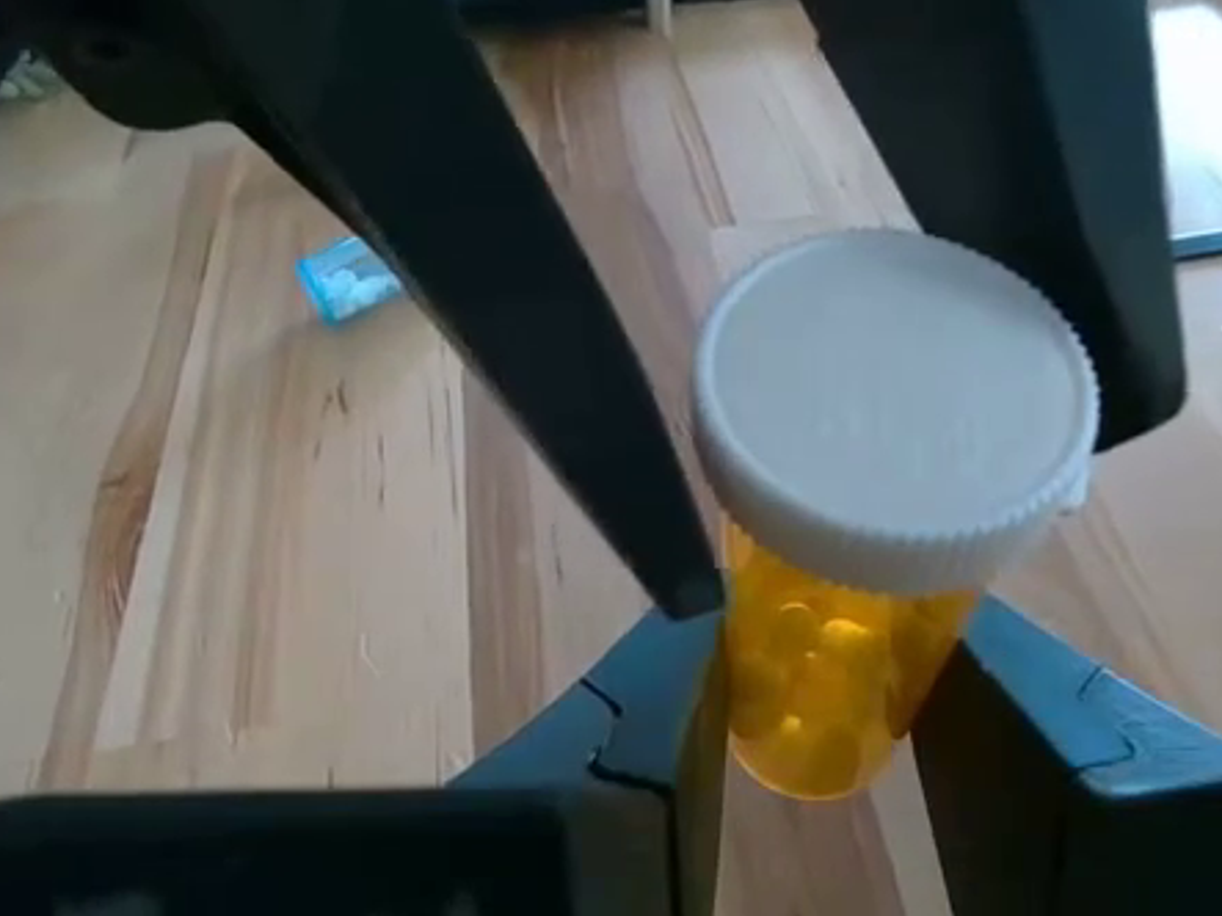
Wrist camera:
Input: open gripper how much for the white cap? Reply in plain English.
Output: About 26 millimeters.
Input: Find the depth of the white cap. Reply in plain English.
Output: Its depth is about 60 millimeters.
